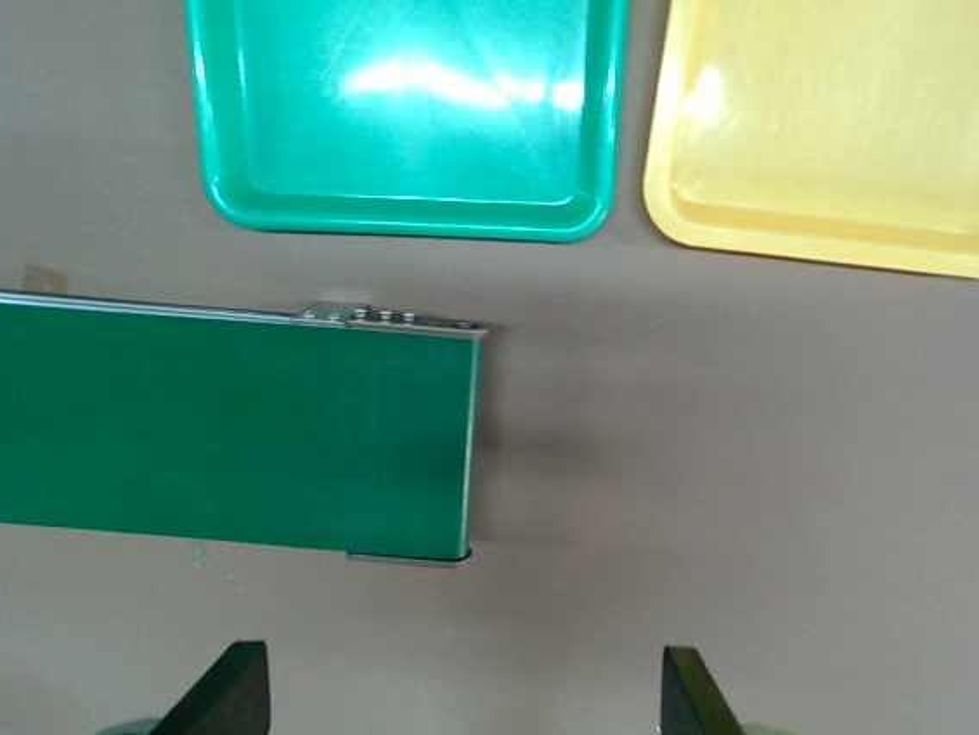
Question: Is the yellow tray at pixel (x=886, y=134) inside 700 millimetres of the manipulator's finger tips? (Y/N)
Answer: Y.

